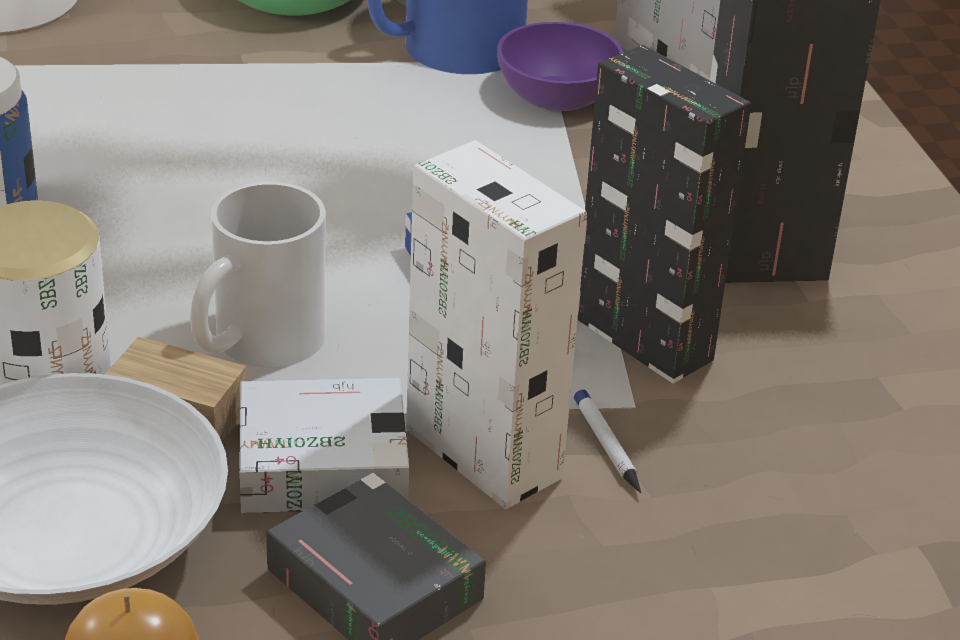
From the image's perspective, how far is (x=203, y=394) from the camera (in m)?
1.068

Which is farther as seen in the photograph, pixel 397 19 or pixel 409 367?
pixel 397 19

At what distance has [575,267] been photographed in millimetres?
983

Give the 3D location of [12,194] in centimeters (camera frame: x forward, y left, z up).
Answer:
(122.0, 29.5, 7.9)

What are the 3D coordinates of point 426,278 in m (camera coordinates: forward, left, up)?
(1.024, 0.028, 0.022)

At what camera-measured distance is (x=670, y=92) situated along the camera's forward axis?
3.485ft

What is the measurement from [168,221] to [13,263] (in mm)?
242

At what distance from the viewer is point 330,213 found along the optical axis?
4.187ft

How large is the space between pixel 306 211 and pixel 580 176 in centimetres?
25.6

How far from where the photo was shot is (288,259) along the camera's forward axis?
1099 mm

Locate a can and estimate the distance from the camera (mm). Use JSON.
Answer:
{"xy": [50, 292], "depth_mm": 1031}

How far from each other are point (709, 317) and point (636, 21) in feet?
1.265

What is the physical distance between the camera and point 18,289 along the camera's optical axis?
1025 millimetres

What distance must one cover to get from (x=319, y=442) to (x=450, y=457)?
7.7 cm

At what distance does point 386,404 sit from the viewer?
1.071m

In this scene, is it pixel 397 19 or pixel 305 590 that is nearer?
pixel 305 590

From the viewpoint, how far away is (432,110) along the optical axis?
4.559 feet

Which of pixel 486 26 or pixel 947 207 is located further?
pixel 486 26
